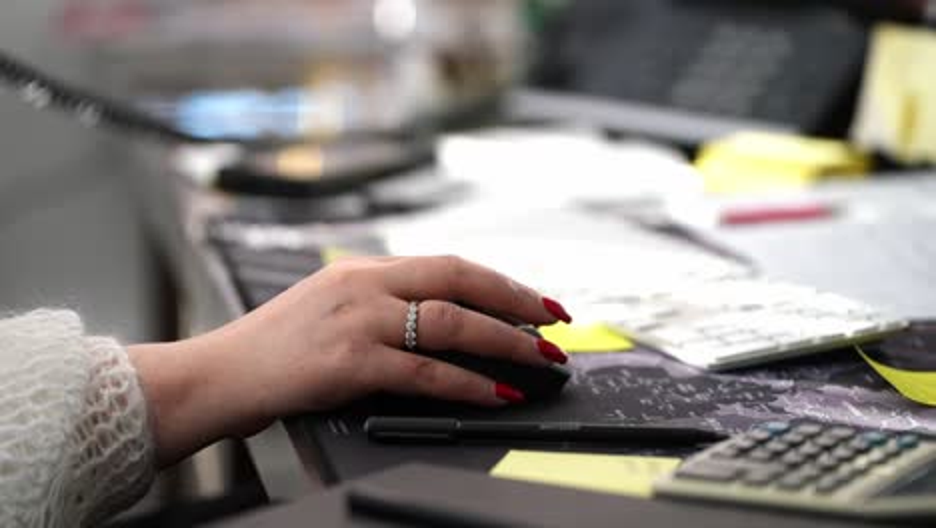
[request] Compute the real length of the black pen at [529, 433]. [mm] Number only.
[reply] 142
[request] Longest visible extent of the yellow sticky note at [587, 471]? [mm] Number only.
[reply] 67
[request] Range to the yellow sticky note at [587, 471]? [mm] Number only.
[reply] 691
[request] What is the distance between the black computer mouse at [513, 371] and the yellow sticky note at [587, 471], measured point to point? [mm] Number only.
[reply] 87
